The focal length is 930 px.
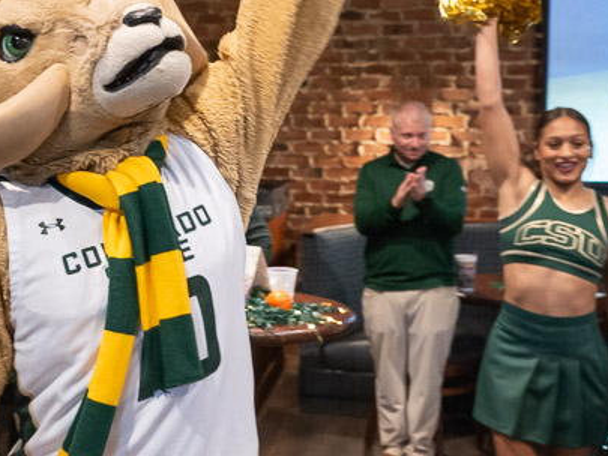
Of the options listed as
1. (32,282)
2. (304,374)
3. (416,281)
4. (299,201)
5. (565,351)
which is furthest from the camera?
(299,201)

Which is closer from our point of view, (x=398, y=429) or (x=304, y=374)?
(x=398, y=429)

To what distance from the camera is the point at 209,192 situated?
4.54 ft

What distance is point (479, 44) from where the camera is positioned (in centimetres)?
285

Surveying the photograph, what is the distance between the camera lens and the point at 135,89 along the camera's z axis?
1235 millimetres

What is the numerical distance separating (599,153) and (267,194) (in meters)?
2.00

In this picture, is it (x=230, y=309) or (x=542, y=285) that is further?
(x=542, y=285)

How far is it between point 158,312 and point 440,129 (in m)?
4.79

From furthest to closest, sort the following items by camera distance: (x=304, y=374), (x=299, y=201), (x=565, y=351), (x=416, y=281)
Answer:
(x=299, y=201), (x=304, y=374), (x=416, y=281), (x=565, y=351)

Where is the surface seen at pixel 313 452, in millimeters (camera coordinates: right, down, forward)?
(29, 1038, 4414)

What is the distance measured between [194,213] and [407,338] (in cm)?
295

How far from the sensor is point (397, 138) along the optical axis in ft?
13.4

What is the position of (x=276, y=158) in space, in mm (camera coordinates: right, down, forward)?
(-182, -449, 5982)

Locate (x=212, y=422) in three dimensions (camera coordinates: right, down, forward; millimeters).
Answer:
(-130, 270, 1301)

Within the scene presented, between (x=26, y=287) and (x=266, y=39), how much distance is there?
1.86 ft

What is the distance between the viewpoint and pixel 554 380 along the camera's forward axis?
9.00 feet

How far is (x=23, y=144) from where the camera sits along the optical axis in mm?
1195

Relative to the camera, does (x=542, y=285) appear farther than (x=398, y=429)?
No

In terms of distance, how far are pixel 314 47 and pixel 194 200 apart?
0.38m

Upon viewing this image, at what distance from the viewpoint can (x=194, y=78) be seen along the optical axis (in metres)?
1.49

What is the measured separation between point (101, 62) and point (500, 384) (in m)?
1.90

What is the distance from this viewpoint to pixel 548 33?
5722mm

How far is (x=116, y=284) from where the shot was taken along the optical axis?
120 cm
